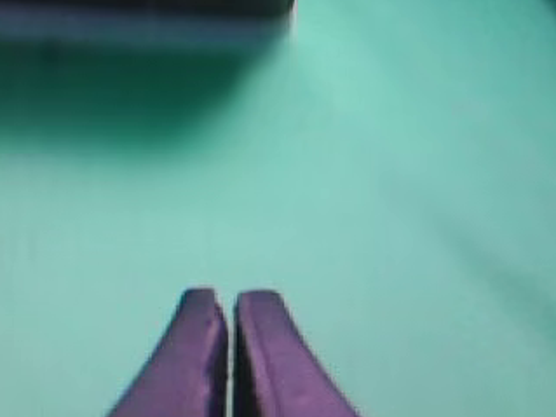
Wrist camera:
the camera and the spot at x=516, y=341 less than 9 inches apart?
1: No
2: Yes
1

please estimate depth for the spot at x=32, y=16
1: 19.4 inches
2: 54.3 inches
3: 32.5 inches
1

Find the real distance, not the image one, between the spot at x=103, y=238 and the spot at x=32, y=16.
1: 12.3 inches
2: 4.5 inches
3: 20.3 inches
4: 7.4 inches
4

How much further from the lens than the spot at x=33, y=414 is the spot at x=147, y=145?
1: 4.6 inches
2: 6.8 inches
1

